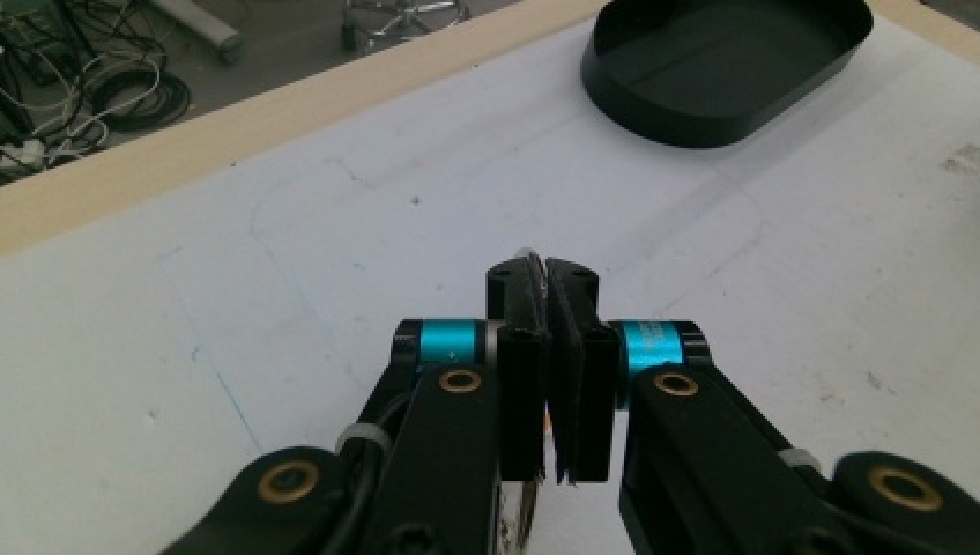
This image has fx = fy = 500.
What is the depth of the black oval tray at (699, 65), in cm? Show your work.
Actual size ≈ 20.1 cm
Opposite edges: (583, 74), (830, 74)
Size in the image = 830 - 583 = 247 px
Distance from the camera = focal length · actual size / size in the image = 500 · 20.1 / 247 = 40.7 cm
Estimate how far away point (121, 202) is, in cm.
31.5
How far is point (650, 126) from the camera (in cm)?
36.0
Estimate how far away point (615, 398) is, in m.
0.08
